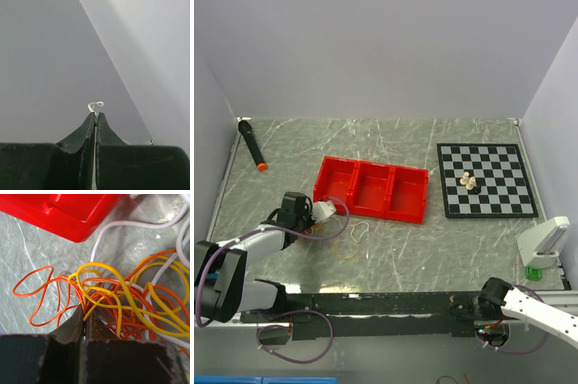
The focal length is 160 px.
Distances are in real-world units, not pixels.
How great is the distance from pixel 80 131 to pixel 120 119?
0.850 meters

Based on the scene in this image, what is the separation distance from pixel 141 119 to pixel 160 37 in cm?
67.0

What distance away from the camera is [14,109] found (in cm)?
85.6

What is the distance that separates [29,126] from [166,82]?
77.2cm

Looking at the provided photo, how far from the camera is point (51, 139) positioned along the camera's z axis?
926mm

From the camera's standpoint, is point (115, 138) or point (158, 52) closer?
point (115, 138)

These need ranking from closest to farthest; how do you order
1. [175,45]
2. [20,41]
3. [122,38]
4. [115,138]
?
1. [115,138]
2. [175,45]
3. [122,38]
4. [20,41]

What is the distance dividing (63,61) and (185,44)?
2.041ft

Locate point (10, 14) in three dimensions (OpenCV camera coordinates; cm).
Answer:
(-38.3, -36.8, 72.0)

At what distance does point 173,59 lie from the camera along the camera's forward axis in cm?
32.5

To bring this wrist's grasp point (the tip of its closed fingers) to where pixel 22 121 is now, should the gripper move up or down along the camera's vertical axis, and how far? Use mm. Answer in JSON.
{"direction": "down", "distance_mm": 130}

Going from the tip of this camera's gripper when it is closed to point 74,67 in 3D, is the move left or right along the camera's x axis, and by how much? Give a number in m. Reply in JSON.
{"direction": "left", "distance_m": 0.107}

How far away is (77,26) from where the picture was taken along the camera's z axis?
2.490ft

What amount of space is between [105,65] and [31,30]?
0.393 metres

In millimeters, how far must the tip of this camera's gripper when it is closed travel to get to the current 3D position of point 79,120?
773

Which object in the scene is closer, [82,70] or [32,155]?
[32,155]

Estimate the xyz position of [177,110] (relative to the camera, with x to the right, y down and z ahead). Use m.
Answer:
(0.221, 0.043, 0.404)

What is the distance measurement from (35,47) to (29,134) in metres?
0.479

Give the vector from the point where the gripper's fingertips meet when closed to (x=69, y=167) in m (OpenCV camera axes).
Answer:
(-0.010, 0.005, -0.100)

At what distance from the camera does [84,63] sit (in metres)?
0.814

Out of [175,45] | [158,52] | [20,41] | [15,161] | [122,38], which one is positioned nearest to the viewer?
[15,161]

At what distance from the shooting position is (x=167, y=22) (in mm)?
294

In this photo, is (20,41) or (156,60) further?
(20,41)

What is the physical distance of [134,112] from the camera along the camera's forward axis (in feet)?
2.999

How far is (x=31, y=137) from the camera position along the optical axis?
0.908 meters

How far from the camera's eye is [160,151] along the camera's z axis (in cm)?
3.2

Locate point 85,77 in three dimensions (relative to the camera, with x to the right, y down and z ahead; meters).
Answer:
(-0.049, -0.094, 0.834)
